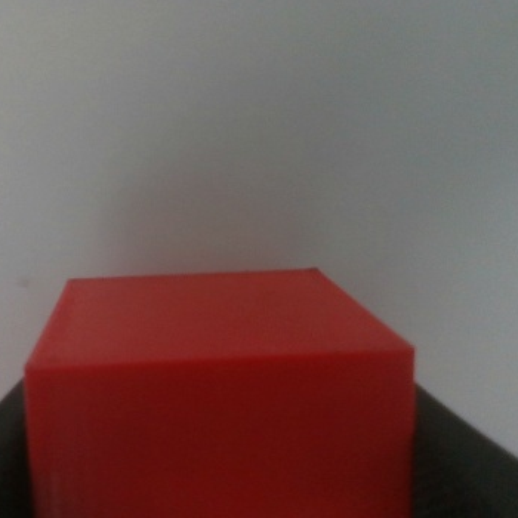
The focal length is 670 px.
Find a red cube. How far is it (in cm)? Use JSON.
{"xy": [219, 389], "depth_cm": 8.9}
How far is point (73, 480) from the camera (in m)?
0.089
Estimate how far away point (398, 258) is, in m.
0.161
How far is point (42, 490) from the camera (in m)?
0.089
